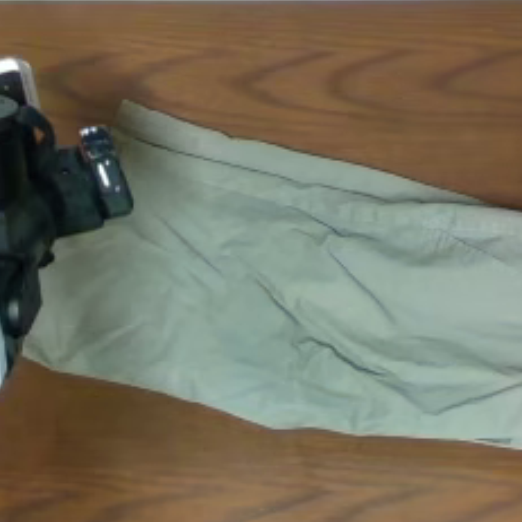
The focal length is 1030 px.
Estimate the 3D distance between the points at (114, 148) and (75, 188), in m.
0.042
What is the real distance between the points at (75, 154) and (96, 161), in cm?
2.6
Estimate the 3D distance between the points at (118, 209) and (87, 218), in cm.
2.8
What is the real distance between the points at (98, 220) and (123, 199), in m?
0.027
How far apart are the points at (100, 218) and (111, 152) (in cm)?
4.9
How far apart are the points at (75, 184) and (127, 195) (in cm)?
4.2
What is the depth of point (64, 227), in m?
0.776
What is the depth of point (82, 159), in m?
0.747
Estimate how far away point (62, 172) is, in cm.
75.2
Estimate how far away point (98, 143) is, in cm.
76.6
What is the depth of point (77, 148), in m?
0.746
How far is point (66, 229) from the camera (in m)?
0.776
